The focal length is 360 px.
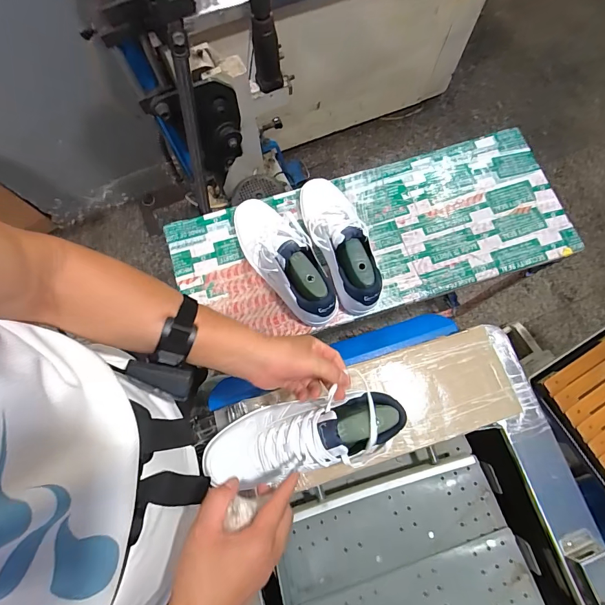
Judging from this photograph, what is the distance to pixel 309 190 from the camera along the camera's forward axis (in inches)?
30.67

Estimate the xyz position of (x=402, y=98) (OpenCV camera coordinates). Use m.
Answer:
(0.422, -0.861, 1.531)

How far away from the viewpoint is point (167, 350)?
407mm

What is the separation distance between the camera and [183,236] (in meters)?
0.78

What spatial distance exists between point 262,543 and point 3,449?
0.24 metres

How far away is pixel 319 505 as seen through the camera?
1.889 ft

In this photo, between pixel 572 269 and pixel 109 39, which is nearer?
pixel 109 39

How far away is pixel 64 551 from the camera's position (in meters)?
0.24

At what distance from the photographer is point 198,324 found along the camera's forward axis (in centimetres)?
41.6

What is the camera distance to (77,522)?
0.25 meters

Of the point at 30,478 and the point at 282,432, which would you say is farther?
the point at 282,432

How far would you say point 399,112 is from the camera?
163.5 centimetres

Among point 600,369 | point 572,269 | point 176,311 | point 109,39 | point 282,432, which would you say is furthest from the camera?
point 572,269

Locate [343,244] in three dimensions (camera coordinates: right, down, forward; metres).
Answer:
(0.072, -0.103, 0.636)

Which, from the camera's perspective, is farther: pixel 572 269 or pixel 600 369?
pixel 572 269

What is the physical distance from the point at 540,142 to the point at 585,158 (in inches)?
7.78

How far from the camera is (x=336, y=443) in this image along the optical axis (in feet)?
1.49

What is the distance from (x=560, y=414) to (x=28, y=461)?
0.88 m

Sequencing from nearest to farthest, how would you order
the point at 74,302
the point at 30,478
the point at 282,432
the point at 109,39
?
the point at 30,478
the point at 74,302
the point at 282,432
the point at 109,39

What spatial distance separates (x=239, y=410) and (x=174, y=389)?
210 millimetres

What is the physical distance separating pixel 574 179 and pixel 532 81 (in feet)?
1.77

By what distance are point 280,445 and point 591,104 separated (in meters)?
2.12

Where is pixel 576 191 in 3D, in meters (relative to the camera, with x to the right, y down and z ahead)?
(1.166, -0.472, 1.544)
